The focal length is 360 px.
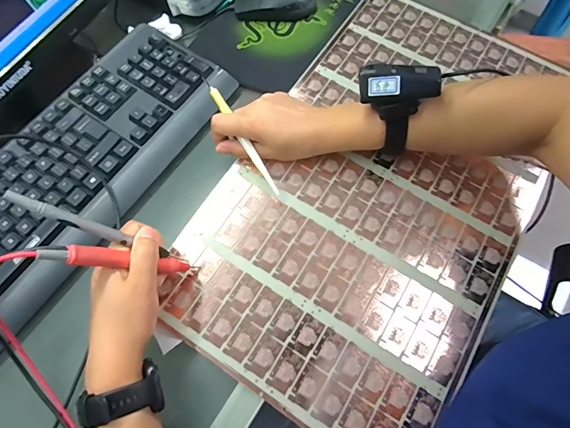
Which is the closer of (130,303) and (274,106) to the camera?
(130,303)

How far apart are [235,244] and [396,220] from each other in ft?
0.56

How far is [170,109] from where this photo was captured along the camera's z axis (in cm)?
42.8

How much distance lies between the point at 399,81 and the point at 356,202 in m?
0.13

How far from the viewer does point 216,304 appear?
0.35 metres

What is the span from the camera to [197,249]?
1.210 feet

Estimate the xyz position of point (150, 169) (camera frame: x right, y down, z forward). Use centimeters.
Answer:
(-15.7, -5.2, 41.5)

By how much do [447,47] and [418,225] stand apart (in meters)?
0.25

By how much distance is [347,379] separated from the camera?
1.070 feet

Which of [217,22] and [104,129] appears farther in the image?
[217,22]

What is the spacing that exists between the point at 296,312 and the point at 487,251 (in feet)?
0.68

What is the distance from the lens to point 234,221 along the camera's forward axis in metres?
0.38

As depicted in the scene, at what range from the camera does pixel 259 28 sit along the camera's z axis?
19.88 inches

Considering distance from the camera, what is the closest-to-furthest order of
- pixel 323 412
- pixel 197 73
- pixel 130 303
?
pixel 130 303, pixel 323 412, pixel 197 73

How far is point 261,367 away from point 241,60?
39.2 cm

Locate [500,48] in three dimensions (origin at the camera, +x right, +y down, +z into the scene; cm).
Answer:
(28.0, -21.5, 46.2)

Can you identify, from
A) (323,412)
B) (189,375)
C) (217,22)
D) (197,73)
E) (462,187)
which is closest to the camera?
(323,412)

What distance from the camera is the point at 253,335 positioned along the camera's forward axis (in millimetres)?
339

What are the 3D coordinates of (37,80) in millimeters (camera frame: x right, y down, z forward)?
(-406, -219, 584)

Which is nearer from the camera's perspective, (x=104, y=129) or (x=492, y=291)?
(x=492, y=291)

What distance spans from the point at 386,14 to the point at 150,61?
316mm

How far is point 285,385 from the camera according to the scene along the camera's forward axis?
322 mm

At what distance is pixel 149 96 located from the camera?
0.43m
